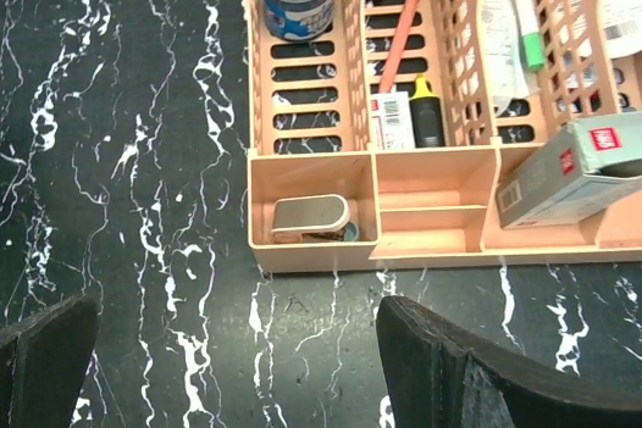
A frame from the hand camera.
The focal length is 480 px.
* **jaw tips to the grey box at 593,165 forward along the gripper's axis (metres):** 0.11
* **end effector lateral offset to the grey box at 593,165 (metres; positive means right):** +0.18
